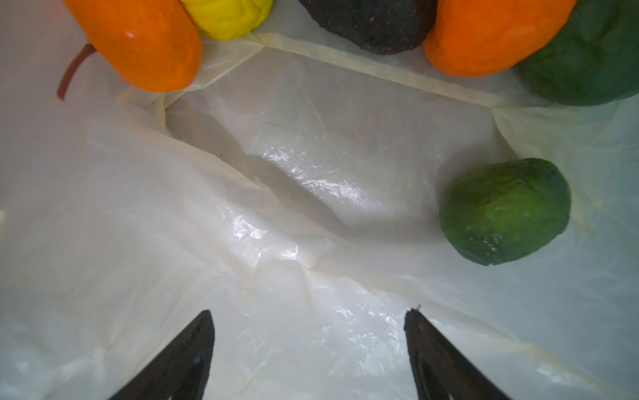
How far in front of the end effector tip, along its axis, is the lumpy yellow fruit at 228,13? A rough figure will do. Answer: about 7 cm
Left of the end effector or right of it, where's the lumpy yellow fruit at 228,13? Answer: left
Give the vertical distance between the gripper's pointing direction and the dark avocado at 373,24 in the hand-mounted camera view. A rough figure will do. Answer: up: 11 cm
Find the gripper displacement, left-right and up-down in the camera view, that aligns it with the wrinkled green round fruit at 504,211. A rough figure will do. Answer: right: 11 cm; up: 2 cm
Would moving the gripper 3 cm in its pointing direction leave it still before the long orange fruit at 138,42? Write 1 for yes and 0 for no. Answer: 1
